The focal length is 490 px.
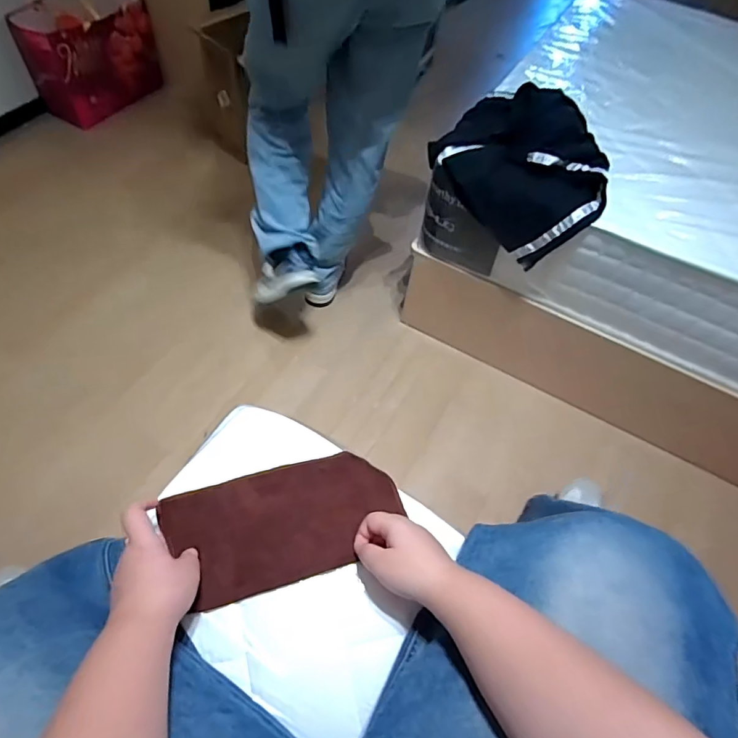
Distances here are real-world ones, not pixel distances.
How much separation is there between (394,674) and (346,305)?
1133mm

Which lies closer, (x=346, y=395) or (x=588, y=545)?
(x=588, y=545)

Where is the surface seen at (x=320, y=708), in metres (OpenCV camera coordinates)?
(-0.053, 0.372, 0.503)

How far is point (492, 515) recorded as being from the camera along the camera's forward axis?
1168mm

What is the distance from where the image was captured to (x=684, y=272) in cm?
96.9

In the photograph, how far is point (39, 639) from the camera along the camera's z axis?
427 mm

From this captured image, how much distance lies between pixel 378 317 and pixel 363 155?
1.575 ft

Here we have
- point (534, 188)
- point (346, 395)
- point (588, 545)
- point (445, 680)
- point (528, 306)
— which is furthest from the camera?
point (346, 395)

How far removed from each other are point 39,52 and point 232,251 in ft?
2.929

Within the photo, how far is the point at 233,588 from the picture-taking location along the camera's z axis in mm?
541

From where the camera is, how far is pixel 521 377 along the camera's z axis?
4.262ft

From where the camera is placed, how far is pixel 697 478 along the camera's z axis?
116.2cm

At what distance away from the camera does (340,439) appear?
1.231 metres

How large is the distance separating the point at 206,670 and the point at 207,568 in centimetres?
10.8

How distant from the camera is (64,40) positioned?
5.472 ft

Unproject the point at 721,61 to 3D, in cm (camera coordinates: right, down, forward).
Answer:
(96.6, -83.4, 147.5)

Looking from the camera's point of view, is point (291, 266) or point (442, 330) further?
point (442, 330)

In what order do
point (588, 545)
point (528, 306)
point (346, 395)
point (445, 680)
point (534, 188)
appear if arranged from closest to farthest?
point (445, 680) < point (588, 545) < point (534, 188) < point (528, 306) < point (346, 395)

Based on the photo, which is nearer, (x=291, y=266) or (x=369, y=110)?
(x=369, y=110)

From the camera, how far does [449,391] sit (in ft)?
4.254

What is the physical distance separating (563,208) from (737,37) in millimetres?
1007

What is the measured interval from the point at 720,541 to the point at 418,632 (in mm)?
980

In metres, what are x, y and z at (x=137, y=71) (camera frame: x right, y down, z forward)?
(-0.851, -1.077, 1.915)
